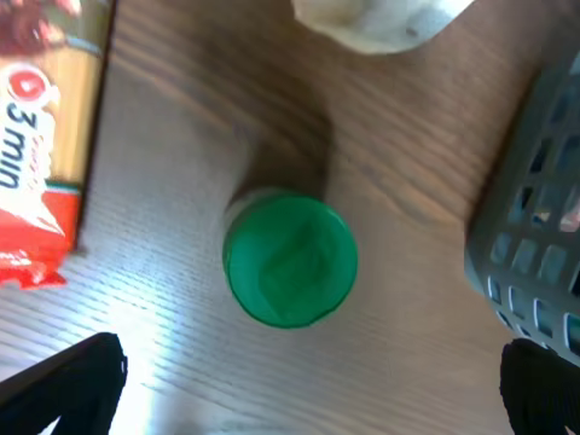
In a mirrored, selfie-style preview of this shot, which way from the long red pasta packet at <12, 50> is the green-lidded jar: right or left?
left

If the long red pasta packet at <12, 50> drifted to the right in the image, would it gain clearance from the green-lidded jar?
no

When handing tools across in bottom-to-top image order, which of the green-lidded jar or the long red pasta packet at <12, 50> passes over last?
the long red pasta packet

